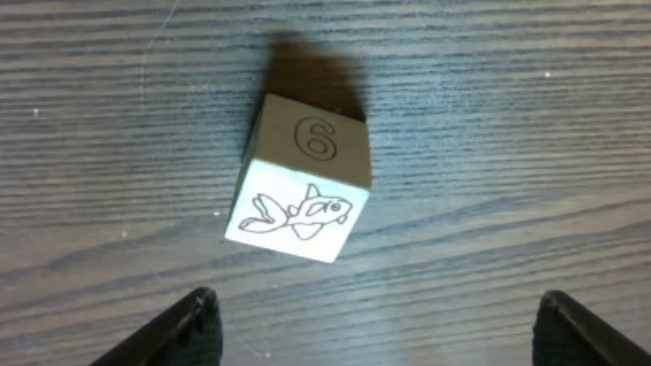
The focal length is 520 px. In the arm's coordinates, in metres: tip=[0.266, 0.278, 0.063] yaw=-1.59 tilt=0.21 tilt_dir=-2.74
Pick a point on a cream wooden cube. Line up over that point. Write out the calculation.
Cream wooden cube: at (303, 187)
Spot straight below the gripper: (359, 144)
Gap right in the picture ≈ -0.015 m
Gap up in the picture ≈ -0.004 m
Picture right, in the arm's axes = (cos(yaw), sin(yaw)) = (cos(-1.59), sin(-1.59)) = (-0.019, -1.000)
Picture up, in the arm's axes = (-sin(yaw), cos(yaw)) = (1.000, -0.019)
Move = gap right × picture right + gap up × picture up = -0.015 × (-0.019, -1.000) + (-0.004) × (1.000, -0.019) = (-0.004, 0.015) m
Goal = tip + move = (0.266, 0.278) + (-0.004, 0.015) = (0.262, 0.293) m
Length of the move = √((-0.004)² + 0.015²) = 0.016 m
Lined up before the move (within 0.02 m)? 0.016 < 0.02, so yes
